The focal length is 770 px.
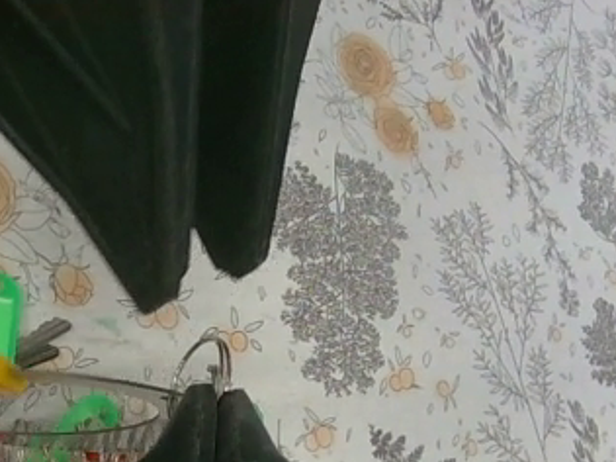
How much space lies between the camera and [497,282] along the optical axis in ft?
1.473

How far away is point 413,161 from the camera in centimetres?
44.5

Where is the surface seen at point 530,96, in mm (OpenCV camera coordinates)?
(141, -84, 519)

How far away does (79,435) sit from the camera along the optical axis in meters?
0.280

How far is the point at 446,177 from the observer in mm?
455

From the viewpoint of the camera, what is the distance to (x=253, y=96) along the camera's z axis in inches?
6.31

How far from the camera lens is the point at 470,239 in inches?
17.65

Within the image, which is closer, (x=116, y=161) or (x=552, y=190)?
(x=116, y=161)

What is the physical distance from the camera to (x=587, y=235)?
504mm

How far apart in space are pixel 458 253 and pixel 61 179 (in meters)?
0.318

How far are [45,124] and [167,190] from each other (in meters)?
0.032

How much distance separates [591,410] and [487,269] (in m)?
0.104

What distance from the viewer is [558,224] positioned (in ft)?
1.617

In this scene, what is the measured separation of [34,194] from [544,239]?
0.306m

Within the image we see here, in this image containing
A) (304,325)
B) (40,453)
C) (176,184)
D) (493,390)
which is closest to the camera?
(176,184)

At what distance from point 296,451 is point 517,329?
0.539ft

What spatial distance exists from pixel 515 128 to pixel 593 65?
4.25 inches

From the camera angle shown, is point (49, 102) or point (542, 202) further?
point (542, 202)

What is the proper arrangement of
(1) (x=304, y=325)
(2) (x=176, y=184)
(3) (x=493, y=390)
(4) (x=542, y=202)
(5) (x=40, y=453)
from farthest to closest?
(4) (x=542, y=202) > (3) (x=493, y=390) > (1) (x=304, y=325) > (5) (x=40, y=453) > (2) (x=176, y=184)

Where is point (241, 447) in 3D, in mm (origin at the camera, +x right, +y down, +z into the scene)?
(-9, 31, 107)

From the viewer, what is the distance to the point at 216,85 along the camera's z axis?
0.165m

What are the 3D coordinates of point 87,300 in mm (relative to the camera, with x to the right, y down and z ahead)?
(-94, 29, 317)

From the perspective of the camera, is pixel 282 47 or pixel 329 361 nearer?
pixel 282 47
